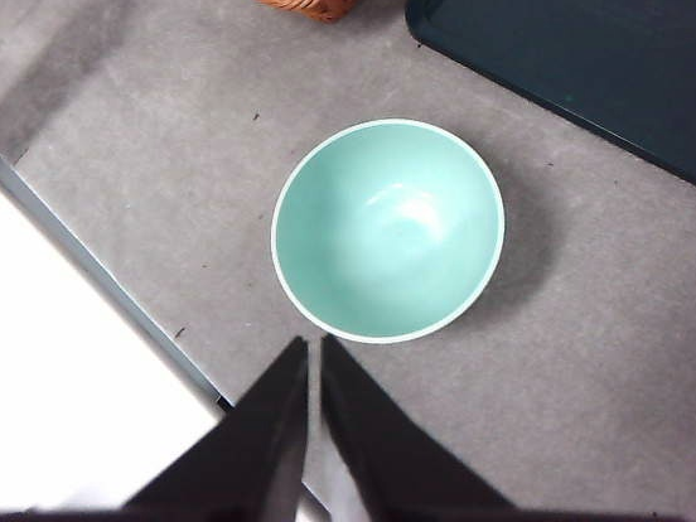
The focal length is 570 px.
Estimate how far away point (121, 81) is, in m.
0.458
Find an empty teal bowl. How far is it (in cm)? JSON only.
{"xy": [387, 228], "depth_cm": 34.2}
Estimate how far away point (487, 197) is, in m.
0.290
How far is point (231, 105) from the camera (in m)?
0.414
